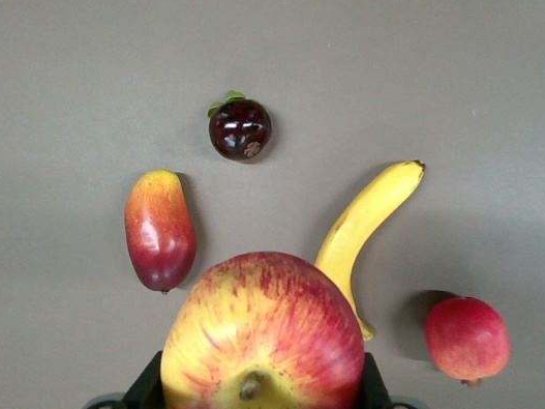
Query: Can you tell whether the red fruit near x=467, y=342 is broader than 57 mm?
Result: Yes
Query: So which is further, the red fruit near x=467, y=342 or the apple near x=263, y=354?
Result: The red fruit
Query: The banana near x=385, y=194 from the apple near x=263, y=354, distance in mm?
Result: 290 mm
